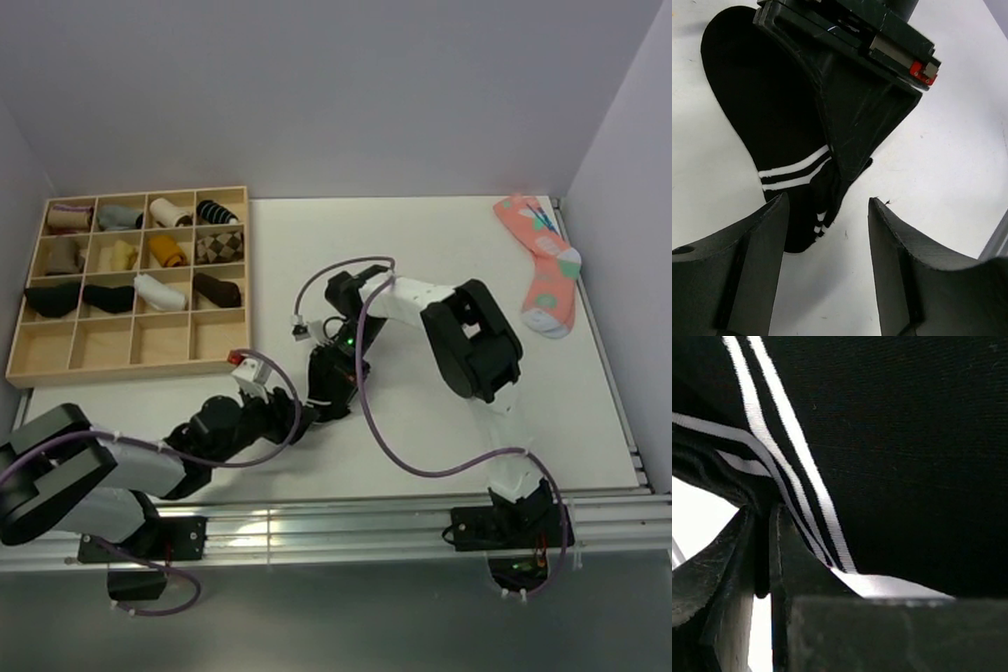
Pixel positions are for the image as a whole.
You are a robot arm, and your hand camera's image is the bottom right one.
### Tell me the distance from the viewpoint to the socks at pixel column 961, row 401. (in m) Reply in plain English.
From the lens, the socks at pixel column 961, row 401 are about 0.086 m away.

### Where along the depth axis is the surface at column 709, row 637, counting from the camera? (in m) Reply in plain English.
The camera depth at the surface at column 709, row 637 is 0.078 m.

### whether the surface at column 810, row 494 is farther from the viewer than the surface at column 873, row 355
Yes.

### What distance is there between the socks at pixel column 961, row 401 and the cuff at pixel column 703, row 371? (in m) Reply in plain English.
distance from the socks at pixel column 961, row 401 to the cuff at pixel column 703, row 371 is roughly 0.077 m

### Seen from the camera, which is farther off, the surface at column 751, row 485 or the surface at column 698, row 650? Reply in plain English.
Looking at the surface at column 751, row 485 and the surface at column 698, row 650, the one further back is the surface at column 751, row 485.

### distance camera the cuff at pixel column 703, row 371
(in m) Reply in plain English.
The cuff at pixel column 703, row 371 sits 0.129 m from the camera.

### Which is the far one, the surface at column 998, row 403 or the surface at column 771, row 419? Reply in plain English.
Of the pair the surface at column 998, row 403 and the surface at column 771, row 419, the one farther out is the surface at column 771, row 419.

